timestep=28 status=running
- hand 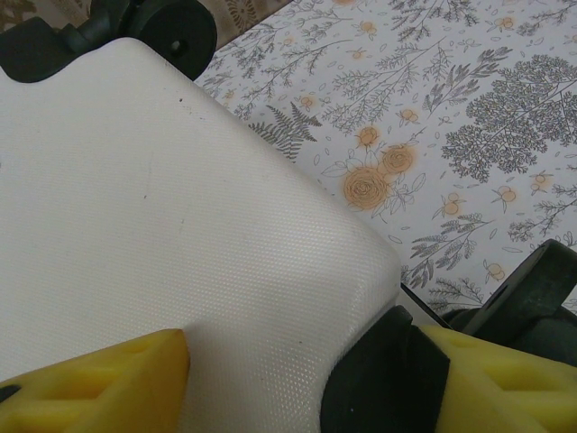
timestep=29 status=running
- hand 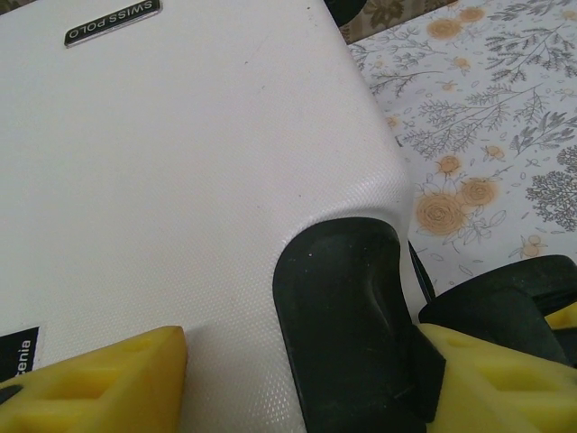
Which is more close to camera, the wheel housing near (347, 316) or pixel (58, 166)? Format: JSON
{"estimate": "wheel housing near (347, 316)"}
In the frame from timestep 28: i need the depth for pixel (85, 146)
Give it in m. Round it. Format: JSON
{"estimate_m": 0.13}
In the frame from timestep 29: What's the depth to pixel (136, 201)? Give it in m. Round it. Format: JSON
{"estimate_m": 0.14}
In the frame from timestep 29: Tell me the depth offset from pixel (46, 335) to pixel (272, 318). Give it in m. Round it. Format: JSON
{"estimate_m": -0.02}
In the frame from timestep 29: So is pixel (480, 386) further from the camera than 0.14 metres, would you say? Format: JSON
{"estimate": false}
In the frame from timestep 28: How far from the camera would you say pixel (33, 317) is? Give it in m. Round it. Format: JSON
{"estimate_m": 0.11}
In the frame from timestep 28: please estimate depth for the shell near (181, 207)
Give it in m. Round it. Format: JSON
{"estimate_m": 0.11}
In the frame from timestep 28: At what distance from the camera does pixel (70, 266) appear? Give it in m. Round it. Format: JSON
{"estimate_m": 0.11}
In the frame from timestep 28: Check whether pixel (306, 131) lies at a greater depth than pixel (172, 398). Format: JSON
{"estimate": true}
